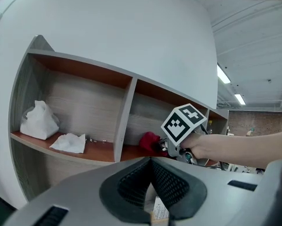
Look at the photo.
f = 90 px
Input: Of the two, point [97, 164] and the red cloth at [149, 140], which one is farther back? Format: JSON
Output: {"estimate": "red cloth at [149, 140]"}
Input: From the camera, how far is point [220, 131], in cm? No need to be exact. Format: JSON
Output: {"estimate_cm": 40}
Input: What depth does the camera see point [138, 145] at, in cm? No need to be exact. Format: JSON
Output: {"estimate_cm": 34}
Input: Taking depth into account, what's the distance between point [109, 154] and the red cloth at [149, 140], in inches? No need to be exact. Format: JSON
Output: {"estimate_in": 6}
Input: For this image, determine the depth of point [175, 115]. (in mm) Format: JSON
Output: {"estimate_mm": 188}
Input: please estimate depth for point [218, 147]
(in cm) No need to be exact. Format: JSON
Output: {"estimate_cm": 14}
